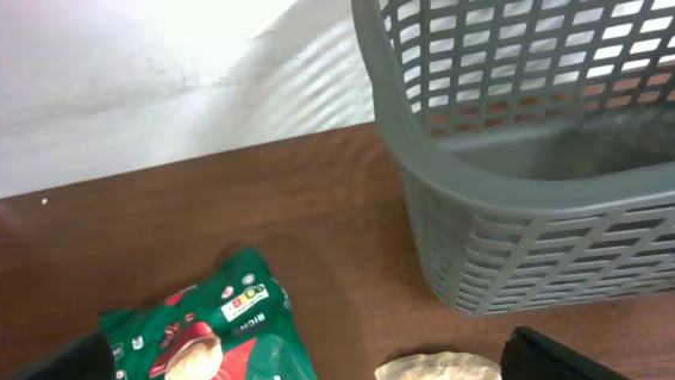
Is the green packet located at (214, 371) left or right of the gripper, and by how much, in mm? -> Just about 91 millimeters to the left.
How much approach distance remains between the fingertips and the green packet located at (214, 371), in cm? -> Something like 17.7 centimeters.
